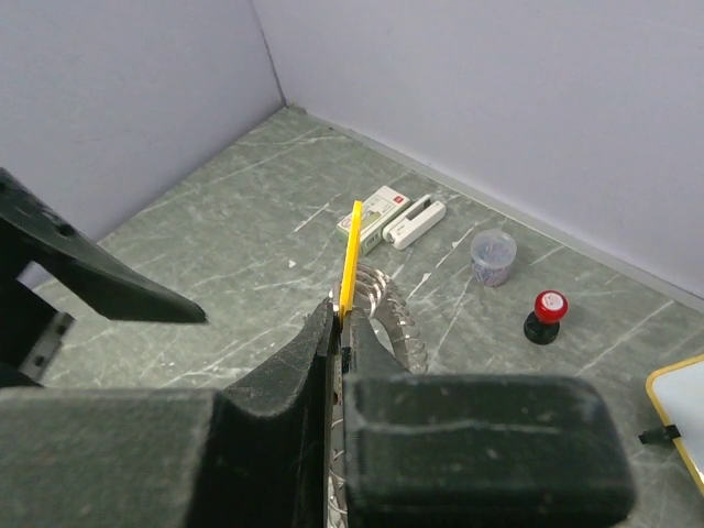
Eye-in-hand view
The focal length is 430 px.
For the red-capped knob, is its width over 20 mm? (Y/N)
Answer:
Y.
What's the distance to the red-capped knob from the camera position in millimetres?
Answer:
497
